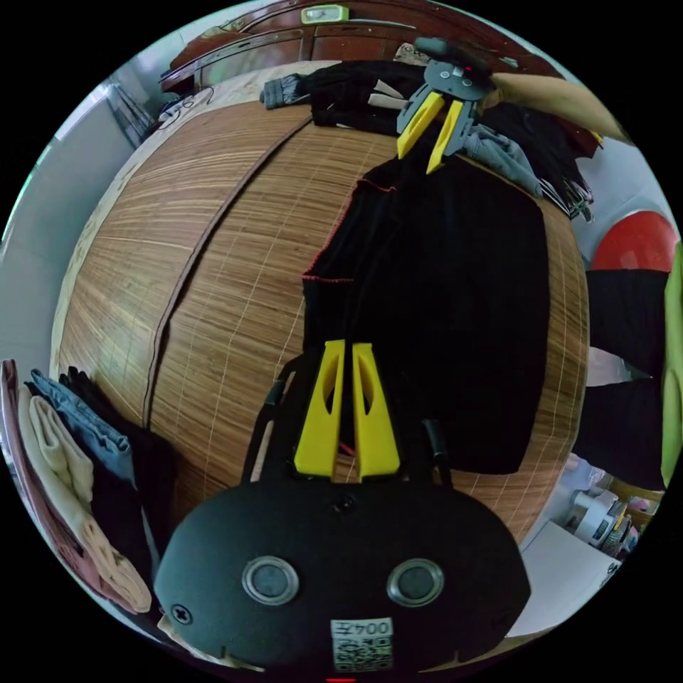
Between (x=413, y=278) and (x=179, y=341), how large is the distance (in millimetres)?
341

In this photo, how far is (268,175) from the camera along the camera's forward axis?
0.257m

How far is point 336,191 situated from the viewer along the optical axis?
10.16 inches

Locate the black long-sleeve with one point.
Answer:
[455, 299]

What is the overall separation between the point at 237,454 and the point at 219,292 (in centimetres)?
22.2

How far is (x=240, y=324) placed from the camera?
0.237 metres

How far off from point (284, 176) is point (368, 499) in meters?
0.412

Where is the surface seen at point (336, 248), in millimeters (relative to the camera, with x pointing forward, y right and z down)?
(243, -11, -131)

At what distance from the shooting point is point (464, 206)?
0.797 feet

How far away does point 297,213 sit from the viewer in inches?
9.93

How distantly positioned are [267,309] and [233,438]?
177mm

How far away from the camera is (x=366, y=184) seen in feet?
0.816

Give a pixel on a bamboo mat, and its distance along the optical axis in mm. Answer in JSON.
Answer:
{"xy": [215, 269], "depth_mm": 242}

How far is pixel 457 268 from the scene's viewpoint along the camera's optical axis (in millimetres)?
248

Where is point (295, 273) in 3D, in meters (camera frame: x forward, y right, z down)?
(0.245, -0.064, -0.098)

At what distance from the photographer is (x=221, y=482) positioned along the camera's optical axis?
21.9cm
